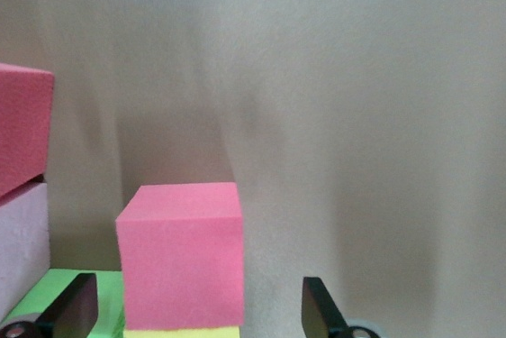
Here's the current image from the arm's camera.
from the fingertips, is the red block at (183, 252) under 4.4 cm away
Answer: yes
